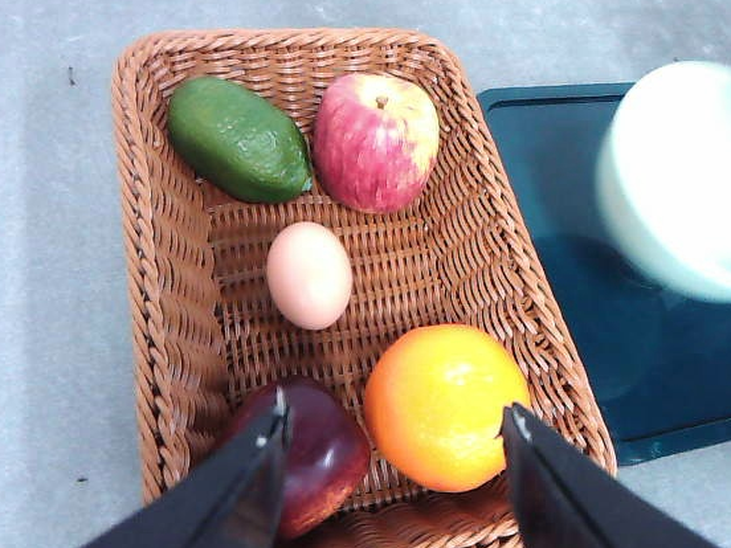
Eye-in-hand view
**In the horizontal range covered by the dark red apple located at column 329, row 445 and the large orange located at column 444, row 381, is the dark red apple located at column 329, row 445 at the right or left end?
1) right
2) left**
2

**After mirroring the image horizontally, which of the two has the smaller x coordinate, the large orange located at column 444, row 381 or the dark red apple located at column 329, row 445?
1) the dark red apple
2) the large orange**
2

